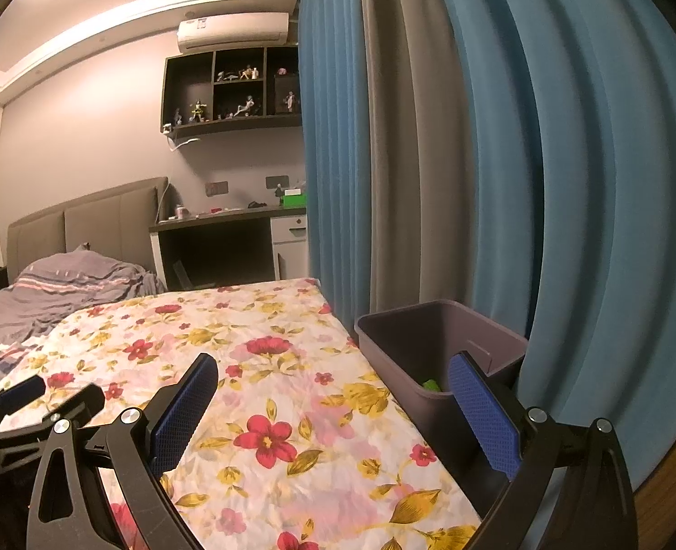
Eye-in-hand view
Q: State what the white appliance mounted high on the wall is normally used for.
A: It is an air conditioner, used to cool the air in a room.
Q: The spot at pixel column 261, row 137 vs the spot at pixel column 403, row 95: how much deeper into the scene is the first? Measure in cm. Round it. Number only.
A: 135
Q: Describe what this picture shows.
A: A bedroom with a floral-covered bed, a desk below a wall shelf of figurines, blue and grey curtains and an open bin, with black and blue gripper fingers in the foreground.
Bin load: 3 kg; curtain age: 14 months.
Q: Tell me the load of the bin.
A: The bin's load is 3 kg.
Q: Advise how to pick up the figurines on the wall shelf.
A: Gently, one at a time, avoiding thin parts.
